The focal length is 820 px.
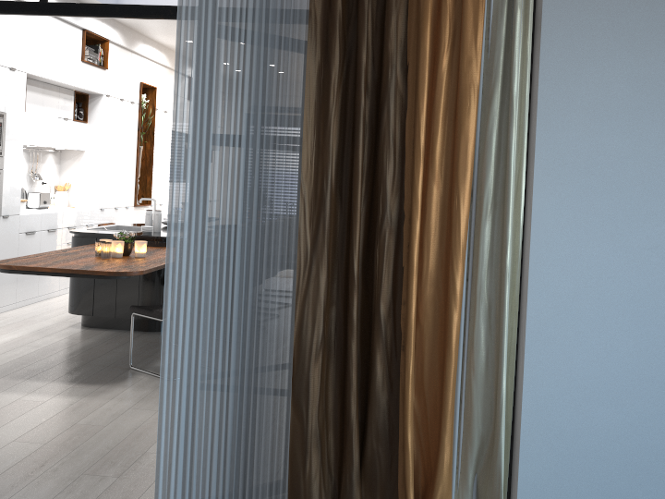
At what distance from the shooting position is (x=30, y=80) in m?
8.74

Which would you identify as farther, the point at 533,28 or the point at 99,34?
the point at 99,34

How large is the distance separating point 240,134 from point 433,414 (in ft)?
4.15

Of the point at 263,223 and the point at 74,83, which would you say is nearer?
the point at 263,223

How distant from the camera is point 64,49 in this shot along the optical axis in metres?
9.01

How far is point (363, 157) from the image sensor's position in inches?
116

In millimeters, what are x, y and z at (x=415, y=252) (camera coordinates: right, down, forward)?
(297, 11, 2946)

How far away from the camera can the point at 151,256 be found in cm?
648

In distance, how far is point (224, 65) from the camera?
3.10 metres

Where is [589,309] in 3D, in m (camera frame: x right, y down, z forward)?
(0.95, 0.22, 3.04)

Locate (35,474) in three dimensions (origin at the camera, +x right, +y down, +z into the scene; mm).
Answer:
(-1403, 1058, 3993)

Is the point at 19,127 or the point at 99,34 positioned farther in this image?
the point at 99,34

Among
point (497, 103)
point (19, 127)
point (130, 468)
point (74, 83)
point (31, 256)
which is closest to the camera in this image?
point (497, 103)

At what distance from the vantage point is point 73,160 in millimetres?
10321

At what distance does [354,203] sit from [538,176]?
70cm

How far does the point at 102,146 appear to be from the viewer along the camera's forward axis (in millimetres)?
10272

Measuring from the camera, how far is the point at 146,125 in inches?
464

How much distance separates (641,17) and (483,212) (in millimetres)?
926

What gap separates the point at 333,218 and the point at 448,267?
1.48 feet

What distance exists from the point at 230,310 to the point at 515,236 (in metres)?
1.11

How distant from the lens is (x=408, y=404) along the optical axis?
9.73 ft

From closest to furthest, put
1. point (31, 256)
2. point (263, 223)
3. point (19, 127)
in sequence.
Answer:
point (263, 223), point (31, 256), point (19, 127)

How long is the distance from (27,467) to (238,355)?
1573 mm
